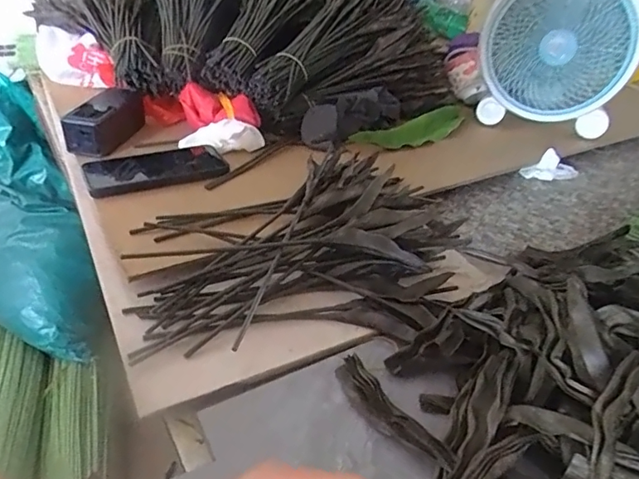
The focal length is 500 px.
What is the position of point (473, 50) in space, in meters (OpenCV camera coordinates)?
(0.252, -0.307, 0.823)

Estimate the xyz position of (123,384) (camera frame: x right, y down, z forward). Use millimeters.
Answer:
(-412, 304, 1047)

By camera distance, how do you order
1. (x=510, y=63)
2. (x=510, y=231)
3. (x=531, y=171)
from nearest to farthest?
(x=510, y=231)
(x=531, y=171)
(x=510, y=63)

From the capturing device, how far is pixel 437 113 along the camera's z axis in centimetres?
75.3

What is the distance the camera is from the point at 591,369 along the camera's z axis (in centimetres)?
35.9

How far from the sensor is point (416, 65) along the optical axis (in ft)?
2.582

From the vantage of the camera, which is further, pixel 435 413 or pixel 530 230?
pixel 530 230

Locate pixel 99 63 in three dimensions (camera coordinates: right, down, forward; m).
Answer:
(-0.340, -0.271, 0.772)

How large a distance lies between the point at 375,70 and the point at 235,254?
1.492ft

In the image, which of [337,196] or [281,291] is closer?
[281,291]

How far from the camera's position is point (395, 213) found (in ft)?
1.612

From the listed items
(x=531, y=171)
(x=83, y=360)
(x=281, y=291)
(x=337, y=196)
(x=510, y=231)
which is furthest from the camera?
(x=83, y=360)

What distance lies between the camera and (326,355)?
16.63 inches

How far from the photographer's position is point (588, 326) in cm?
37.3

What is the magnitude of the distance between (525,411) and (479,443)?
0.126 feet

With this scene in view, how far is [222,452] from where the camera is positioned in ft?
1.140

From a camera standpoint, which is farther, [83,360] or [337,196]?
[83,360]

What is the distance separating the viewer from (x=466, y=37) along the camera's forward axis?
1.088 metres

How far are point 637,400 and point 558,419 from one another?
0.057 meters

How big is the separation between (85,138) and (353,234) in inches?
15.24

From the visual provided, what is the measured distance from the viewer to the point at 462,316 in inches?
16.64

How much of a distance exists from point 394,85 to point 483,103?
0.162 meters

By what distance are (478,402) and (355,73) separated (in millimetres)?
578
